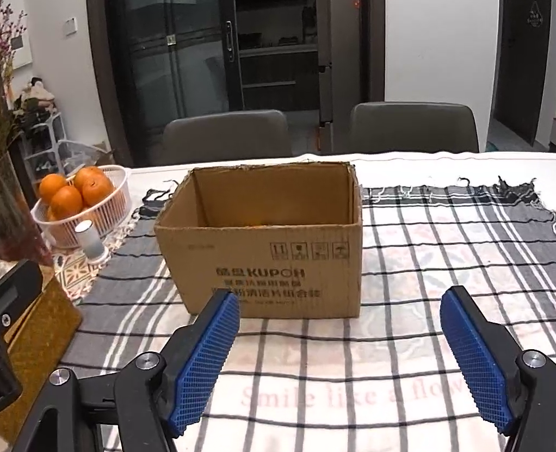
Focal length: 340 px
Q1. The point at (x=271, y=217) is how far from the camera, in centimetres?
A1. 50.1 cm

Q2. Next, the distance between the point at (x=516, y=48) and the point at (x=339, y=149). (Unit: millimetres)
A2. 2523 mm

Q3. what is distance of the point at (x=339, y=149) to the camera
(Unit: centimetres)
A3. 191.4 cm

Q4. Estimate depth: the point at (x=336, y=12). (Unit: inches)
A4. 57.5 in

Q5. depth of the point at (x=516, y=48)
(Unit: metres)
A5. 2.447 m

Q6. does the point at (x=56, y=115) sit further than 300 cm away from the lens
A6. No

